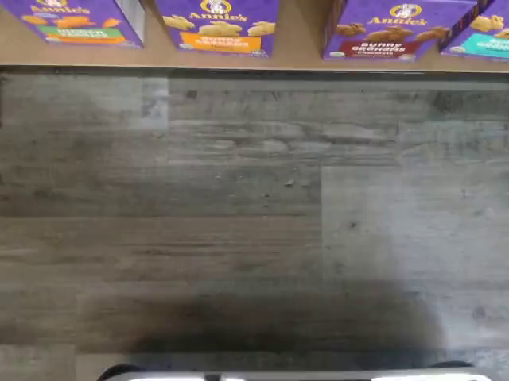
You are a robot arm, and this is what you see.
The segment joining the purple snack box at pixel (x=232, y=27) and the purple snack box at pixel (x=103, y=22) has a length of 16.4 centimeters.
